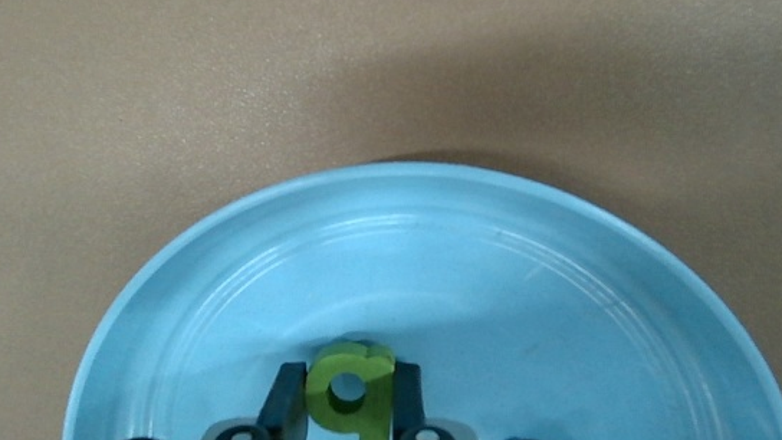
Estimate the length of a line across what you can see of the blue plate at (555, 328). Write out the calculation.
Actual size ~ 16.5 cm
Edges: (117, 299), (772, 377)
Size in pixels = sqrt((772 - 117)**2 + (377 - 299)**2) = 660 px
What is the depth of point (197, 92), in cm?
16.3
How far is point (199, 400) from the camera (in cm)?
17.3
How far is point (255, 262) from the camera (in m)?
0.159
